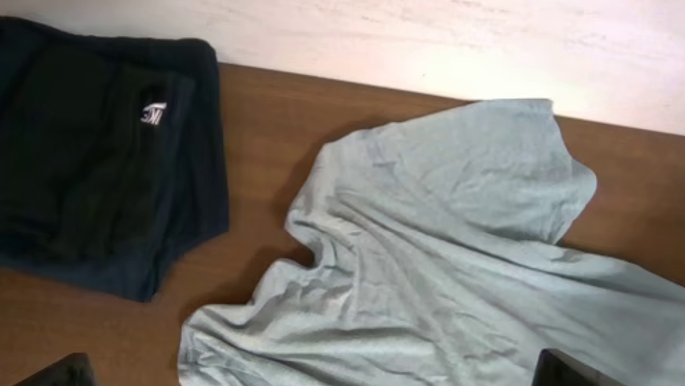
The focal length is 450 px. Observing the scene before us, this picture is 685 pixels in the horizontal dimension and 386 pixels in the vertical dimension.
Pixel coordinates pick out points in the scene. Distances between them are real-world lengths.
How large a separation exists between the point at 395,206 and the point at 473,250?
94 millimetres

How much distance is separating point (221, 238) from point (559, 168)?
15.08 inches

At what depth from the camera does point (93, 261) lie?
379mm

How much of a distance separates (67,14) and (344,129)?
1.009 feet

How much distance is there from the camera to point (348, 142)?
1.612 ft

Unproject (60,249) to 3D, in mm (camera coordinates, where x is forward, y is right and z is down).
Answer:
(374, -245, 49)

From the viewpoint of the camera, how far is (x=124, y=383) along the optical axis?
15.46 inches

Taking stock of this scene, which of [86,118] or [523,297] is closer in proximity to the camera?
[86,118]

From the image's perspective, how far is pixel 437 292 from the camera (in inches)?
18.04

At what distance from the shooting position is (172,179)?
1.404 feet

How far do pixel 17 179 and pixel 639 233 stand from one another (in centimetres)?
63.7

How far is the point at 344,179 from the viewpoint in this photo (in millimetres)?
485

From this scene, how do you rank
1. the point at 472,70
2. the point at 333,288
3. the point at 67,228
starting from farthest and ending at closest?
the point at 472,70 → the point at 333,288 → the point at 67,228

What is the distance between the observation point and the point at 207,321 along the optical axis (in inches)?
16.46

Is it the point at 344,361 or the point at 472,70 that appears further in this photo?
the point at 472,70

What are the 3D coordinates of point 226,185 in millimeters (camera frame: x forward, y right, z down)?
(453, -118, -7)

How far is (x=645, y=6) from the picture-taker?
38.1 cm

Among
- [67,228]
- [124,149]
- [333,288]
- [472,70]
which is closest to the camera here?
[67,228]

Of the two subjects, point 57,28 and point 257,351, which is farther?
point 57,28

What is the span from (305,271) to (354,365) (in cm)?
10.2

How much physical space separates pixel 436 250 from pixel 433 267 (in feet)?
0.06

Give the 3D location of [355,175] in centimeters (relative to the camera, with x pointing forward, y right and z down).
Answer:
(48.8, 1.3, -1.8)

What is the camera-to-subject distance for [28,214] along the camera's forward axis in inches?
14.88
